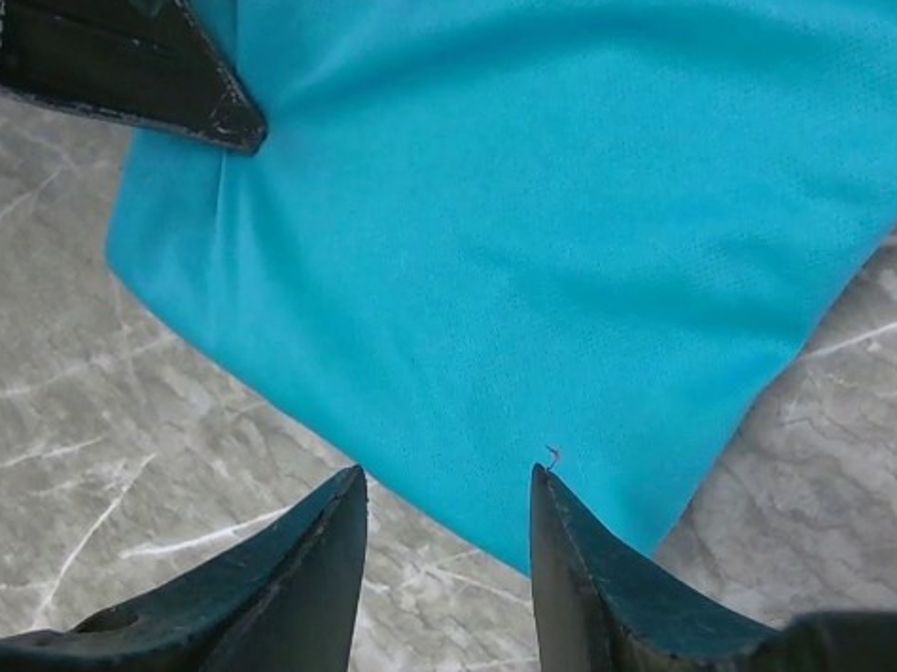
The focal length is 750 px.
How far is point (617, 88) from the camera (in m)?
0.207
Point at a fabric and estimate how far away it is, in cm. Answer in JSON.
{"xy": [562, 192], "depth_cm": 21.6}
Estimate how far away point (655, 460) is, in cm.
21.6
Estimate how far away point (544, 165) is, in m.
0.217
